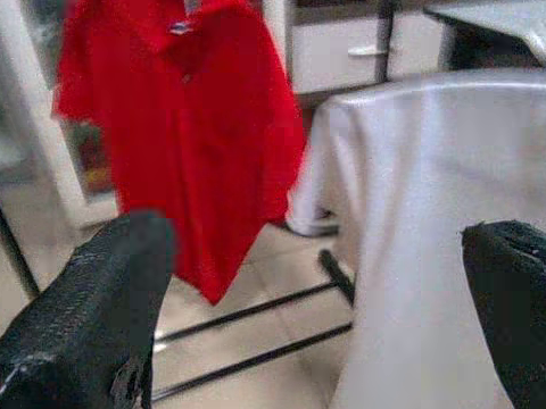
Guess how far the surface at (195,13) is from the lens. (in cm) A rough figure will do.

Around 59 centimeters

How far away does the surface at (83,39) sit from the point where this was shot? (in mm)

Around 684 millimeters

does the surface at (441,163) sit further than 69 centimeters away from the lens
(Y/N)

N

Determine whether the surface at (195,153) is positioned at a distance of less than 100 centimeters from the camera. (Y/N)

Y

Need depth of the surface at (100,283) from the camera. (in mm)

Around 68 millimeters

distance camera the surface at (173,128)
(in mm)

Around 705 millimeters

